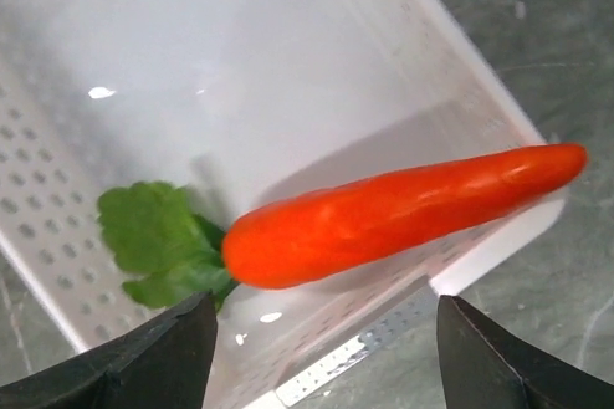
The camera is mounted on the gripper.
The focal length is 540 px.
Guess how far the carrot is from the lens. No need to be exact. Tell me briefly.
Approximately 9 inches.
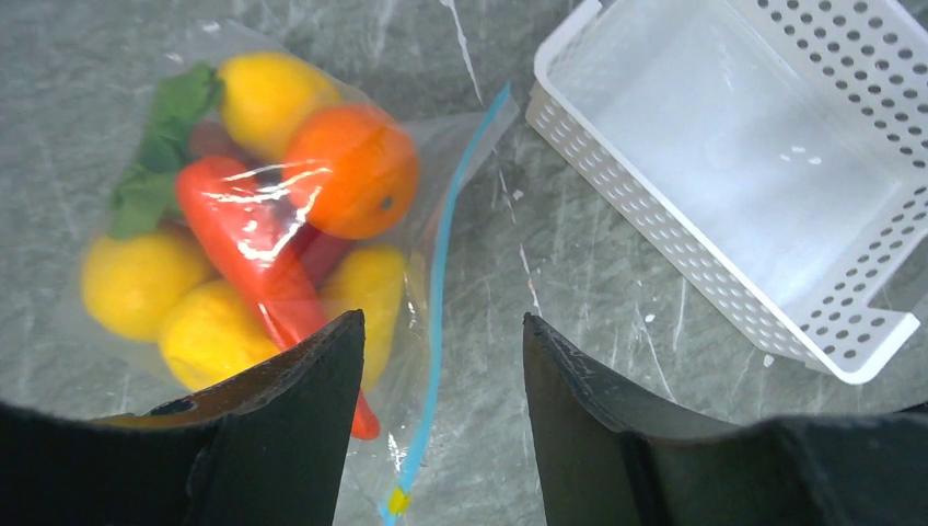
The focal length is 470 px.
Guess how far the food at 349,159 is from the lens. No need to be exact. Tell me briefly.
Approximately 10 inches.
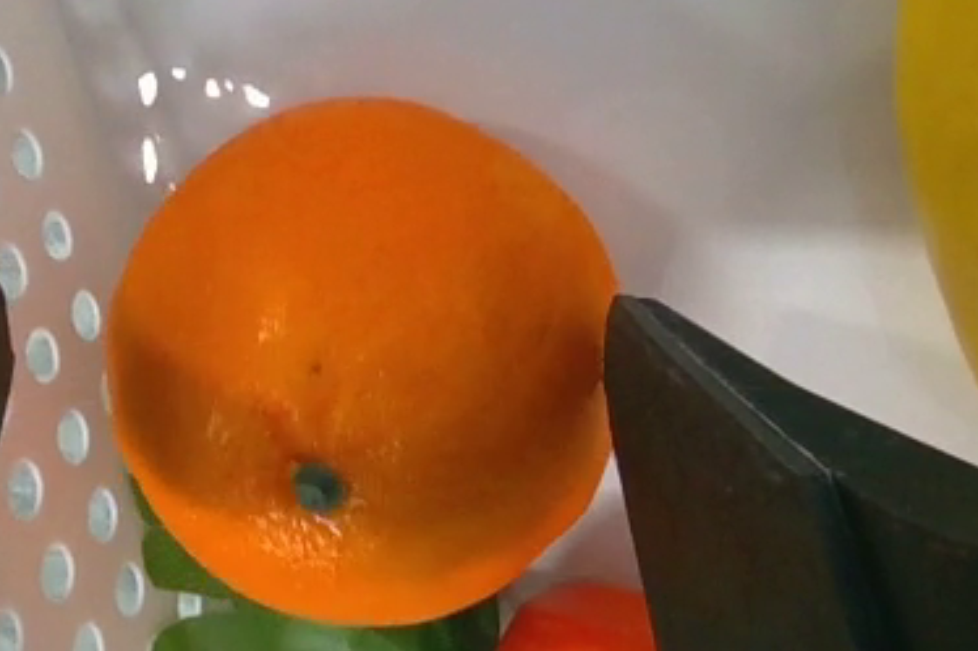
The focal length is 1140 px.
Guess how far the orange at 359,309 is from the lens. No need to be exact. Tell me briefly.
Approximately 5 inches.
